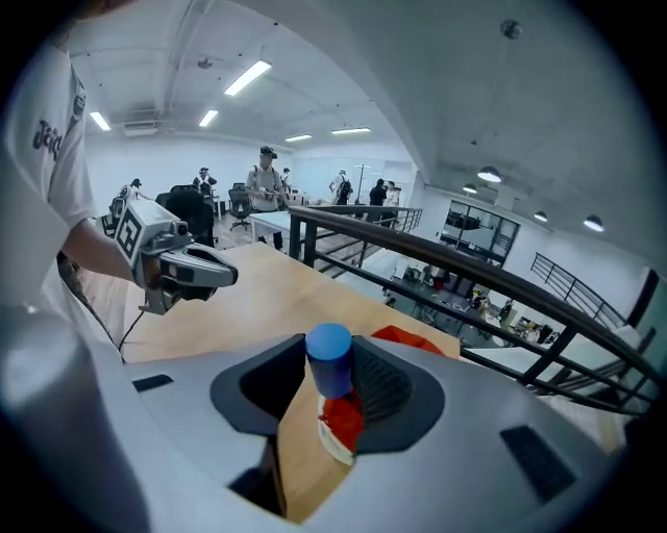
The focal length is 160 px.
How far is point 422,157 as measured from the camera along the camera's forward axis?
2.92 metres

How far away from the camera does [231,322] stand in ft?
1.39

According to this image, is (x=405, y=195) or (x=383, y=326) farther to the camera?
(x=405, y=195)

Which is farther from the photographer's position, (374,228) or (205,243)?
(205,243)

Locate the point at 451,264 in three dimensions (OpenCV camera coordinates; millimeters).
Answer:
(434, 10, 479)

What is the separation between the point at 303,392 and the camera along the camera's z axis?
0.28 m

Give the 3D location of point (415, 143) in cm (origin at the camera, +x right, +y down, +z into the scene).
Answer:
(147.5, -205.5, 213.4)

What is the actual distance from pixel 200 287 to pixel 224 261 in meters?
0.06

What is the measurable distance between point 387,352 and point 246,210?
4.18 meters

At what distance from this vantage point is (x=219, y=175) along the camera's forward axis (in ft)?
13.95

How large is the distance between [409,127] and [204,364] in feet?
9.12

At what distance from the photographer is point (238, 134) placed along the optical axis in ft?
13.64

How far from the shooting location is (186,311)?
406 millimetres

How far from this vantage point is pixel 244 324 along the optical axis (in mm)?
427

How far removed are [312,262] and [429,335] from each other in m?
0.72

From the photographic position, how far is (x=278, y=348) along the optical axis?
77 mm

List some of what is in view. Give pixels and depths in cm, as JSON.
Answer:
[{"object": "blue cylinder block", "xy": [330, 353], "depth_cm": 8.8}, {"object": "black railing", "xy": [469, 265], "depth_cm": 44.1}]

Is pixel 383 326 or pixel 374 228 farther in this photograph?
pixel 374 228
